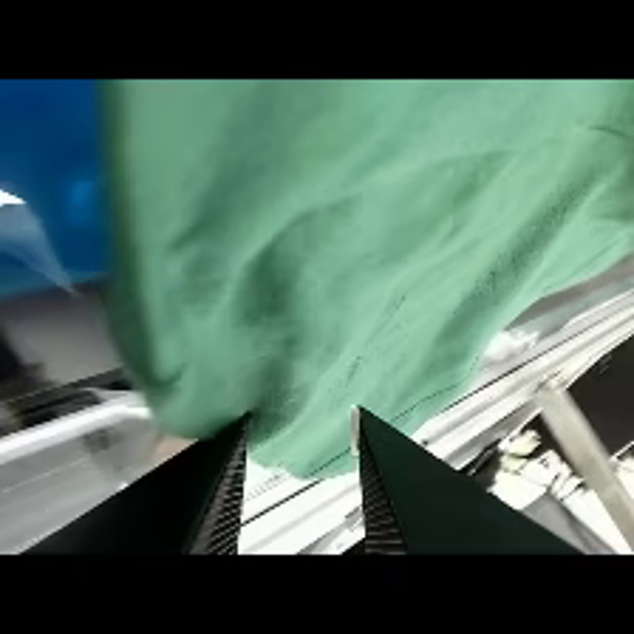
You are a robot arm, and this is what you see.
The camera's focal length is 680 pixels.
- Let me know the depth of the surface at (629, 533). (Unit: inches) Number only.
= 17.7
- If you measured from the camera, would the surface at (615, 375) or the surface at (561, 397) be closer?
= surface at (561, 397)
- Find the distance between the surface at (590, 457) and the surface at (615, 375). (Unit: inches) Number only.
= 6.3
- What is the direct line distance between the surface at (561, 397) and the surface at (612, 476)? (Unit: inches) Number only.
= 2.5
